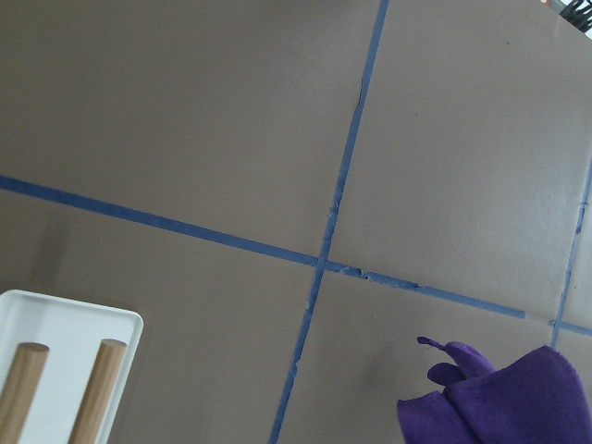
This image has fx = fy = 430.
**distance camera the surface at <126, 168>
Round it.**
Approx. 14 inches

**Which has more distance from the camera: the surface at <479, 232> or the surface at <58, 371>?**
The surface at <479, 232>

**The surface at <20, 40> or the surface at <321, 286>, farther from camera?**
The surface at <321, 286>

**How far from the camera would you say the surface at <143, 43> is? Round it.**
Approx. 14 inches

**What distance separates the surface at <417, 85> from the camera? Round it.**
Approx. 19 inches

